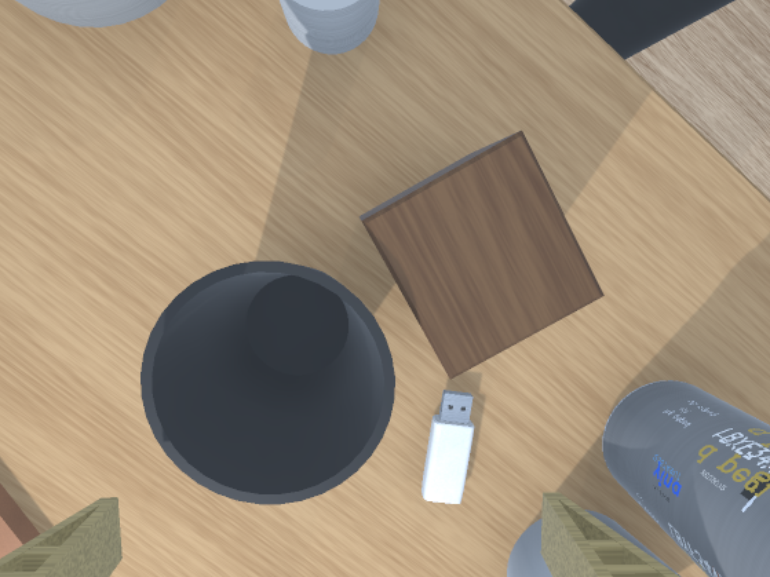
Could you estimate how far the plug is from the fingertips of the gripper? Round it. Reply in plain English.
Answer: The plug is 10 centimetres away.
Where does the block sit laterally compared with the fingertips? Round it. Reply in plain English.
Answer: 4 centimetres to the right, roughly.
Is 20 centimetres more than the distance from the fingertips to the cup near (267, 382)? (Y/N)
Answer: Y.
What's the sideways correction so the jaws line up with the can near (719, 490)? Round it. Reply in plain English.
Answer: Maybe 11 centimetres to the right.
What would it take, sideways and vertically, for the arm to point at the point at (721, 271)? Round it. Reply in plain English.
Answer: 16 centimetres to the right and 5 centimetres up should do it.
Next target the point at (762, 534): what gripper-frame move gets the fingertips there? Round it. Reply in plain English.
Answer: Approximately 11 centimetres to the right, 1 centimetre down and 1 centimetre forward.
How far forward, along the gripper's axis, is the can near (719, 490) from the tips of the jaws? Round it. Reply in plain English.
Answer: About 3 centimetres.
